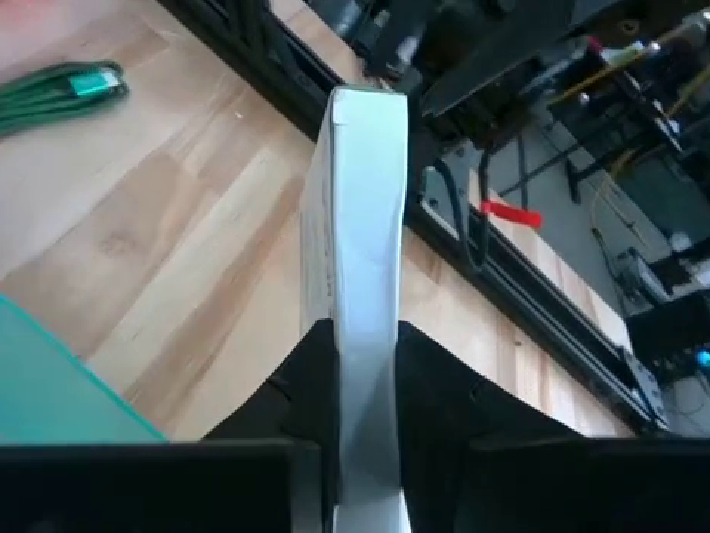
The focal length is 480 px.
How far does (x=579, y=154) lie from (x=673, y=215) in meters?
0.87

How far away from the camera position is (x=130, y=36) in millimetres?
288

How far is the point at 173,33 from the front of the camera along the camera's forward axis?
317 millimetres

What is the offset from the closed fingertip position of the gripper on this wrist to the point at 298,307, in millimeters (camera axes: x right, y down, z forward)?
(-36, 5, 160)

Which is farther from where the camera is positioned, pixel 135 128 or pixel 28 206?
pixel 135 128

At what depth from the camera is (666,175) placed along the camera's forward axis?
13.257 feet

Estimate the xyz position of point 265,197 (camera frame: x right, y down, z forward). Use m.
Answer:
(-0.056, -0.043, 0.298)

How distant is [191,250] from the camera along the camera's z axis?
0.24 metres

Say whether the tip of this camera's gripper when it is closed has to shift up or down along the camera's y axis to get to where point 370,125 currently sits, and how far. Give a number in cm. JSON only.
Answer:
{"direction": "up", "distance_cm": 4.4}

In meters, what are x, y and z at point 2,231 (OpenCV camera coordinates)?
(-0.141, -0.014, 0.182)

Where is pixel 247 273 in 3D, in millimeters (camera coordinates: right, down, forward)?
(-58, 3, 258)

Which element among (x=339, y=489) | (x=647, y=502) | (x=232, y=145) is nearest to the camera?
(x=647, y=502)

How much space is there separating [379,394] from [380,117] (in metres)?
0.05

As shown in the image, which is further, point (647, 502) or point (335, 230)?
point (335, 230)

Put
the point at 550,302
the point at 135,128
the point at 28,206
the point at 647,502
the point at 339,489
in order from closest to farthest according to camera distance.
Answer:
the point at 647,502, the point at 339,489, the point at 28,206, the point at 135,128, the point at 550,302

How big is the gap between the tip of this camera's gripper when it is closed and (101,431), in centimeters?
12.3

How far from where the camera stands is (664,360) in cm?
296.1

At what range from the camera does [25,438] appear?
0.15 meters

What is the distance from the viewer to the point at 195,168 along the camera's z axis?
270 mm

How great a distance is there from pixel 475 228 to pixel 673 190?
14.434 feet

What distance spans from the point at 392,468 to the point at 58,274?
0.545ft

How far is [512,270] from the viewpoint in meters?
0.45

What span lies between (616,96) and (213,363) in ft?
14.08

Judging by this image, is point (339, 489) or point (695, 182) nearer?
point (339, 489)

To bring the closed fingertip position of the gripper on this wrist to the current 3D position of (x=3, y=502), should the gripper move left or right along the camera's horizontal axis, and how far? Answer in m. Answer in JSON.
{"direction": "left", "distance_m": 0.029}

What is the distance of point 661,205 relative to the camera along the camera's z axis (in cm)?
402.8

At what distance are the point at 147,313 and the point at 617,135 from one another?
4412 mm
